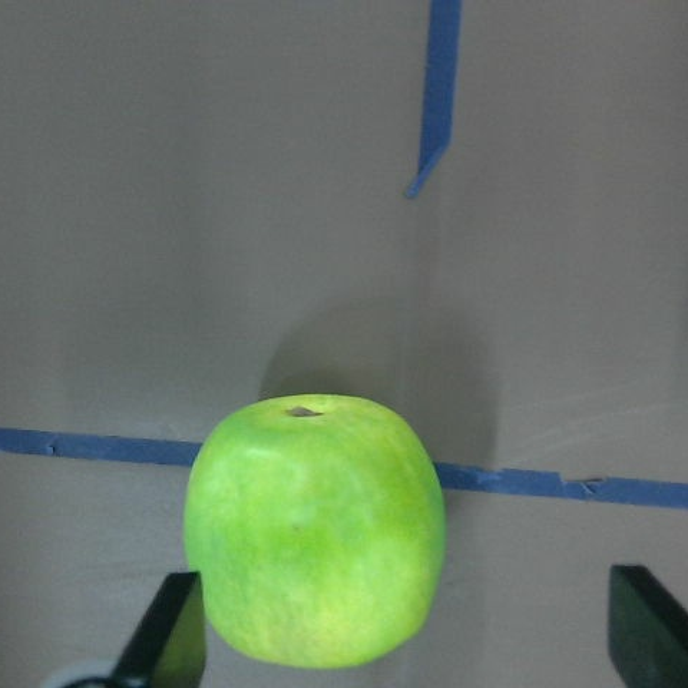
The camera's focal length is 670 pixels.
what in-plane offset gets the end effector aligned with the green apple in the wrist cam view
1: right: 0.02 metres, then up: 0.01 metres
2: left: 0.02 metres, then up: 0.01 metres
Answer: 2
